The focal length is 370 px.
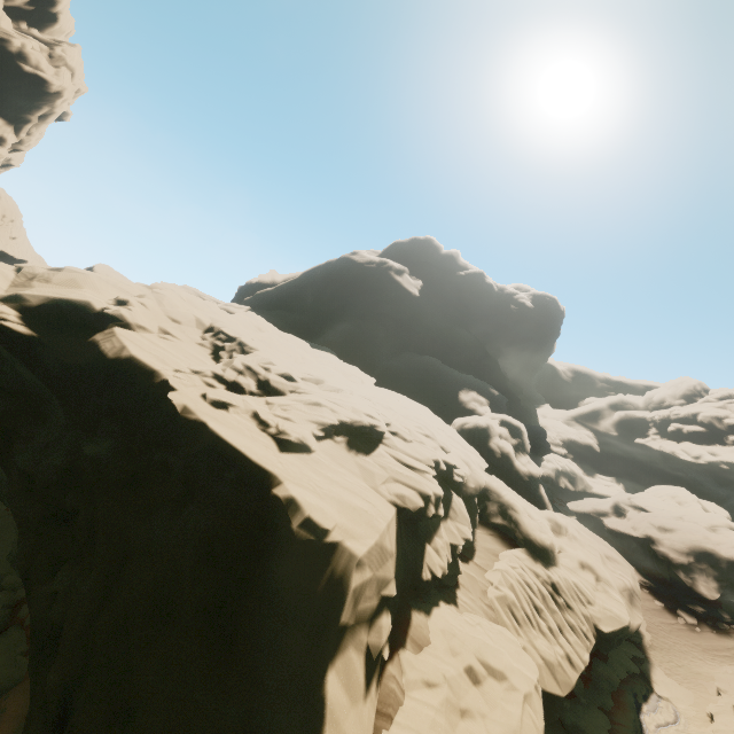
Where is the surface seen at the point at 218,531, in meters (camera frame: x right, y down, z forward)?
(-4.20, 4.65, 10.38)

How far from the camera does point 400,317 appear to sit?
2069 inches

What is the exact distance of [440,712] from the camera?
419 inches

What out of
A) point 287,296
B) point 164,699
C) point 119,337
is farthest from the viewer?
point 287,296

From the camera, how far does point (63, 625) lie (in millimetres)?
9617

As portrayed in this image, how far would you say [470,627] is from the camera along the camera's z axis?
550 inches

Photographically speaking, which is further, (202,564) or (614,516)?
(614,516)

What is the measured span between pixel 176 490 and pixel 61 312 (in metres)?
9.62

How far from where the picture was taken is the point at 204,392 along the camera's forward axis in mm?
14688

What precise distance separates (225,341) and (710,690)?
33406mm

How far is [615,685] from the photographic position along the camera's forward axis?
1878cm

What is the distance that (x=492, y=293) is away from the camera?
205 ft

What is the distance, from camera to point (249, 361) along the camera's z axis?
696 inches

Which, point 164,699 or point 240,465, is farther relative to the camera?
point 240,465

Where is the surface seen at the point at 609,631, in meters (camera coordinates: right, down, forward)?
(12.65, 13.79, 19.14)

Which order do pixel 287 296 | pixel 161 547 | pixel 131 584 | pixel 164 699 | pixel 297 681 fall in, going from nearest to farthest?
pixel 164 699
pixel 297 681
pixel 131 584
pixel 161 547
pixel 287 296

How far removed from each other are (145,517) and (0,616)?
1058 cm

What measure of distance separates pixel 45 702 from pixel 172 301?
16158 millimetres

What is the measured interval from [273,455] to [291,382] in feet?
20.3

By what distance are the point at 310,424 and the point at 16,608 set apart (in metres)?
14.9

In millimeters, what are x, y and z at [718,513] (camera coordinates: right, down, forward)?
(37983, 15801, 39656)

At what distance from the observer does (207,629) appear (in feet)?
29.6

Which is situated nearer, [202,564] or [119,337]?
[202,564]
